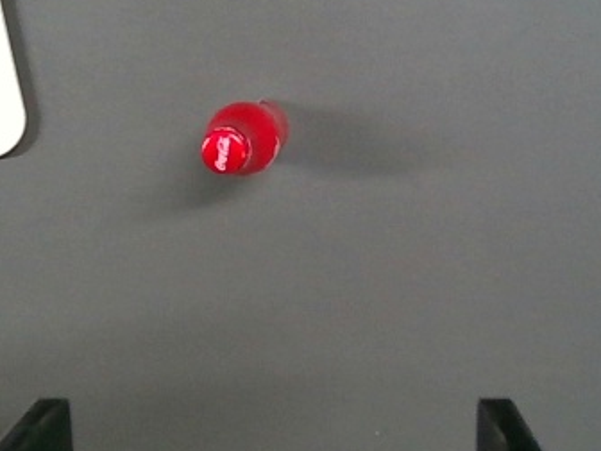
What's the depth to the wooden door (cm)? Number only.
Wooden door not visible.
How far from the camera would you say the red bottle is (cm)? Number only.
40.6
